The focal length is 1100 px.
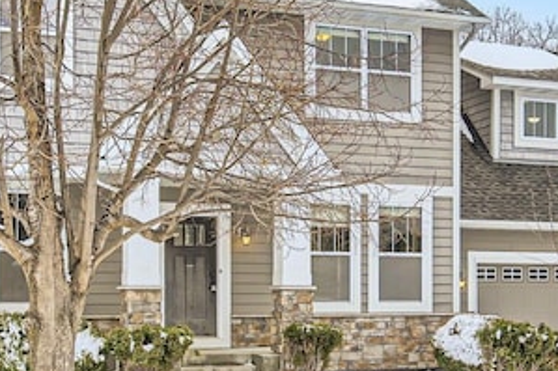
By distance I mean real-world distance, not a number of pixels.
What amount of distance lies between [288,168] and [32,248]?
8.96 feet

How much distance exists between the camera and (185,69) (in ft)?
26.2

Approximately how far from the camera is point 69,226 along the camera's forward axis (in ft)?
27.3

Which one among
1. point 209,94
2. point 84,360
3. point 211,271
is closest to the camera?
point 209,94

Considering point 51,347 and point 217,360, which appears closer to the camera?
point 51,347

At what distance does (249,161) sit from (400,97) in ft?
24.8

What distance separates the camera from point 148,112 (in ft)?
25.8

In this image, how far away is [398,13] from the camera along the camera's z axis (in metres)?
15.9

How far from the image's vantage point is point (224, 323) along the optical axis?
51.4 ft

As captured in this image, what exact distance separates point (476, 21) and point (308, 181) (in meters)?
8.69

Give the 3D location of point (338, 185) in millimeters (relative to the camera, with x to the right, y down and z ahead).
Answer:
(467, -1, 8605)

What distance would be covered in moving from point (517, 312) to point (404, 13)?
5.42 metres

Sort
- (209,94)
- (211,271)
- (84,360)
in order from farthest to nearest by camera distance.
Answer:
(211,271) > (84,360) > (209,94)

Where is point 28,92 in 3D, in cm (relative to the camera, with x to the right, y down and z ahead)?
(-179, -67, 789)

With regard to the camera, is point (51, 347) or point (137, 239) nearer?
point (51, 347)

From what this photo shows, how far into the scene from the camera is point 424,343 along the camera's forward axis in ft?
54.6

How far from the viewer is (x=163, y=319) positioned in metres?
15.0

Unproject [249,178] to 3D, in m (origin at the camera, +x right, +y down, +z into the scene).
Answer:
(-0.24, -0.06, 8.76)

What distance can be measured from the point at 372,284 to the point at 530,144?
430 centimetres

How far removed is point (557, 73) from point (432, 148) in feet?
11.8

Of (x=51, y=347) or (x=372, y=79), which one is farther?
(x=372, y=79)

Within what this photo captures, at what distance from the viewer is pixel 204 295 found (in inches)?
629

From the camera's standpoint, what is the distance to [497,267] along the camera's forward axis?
17842 mm
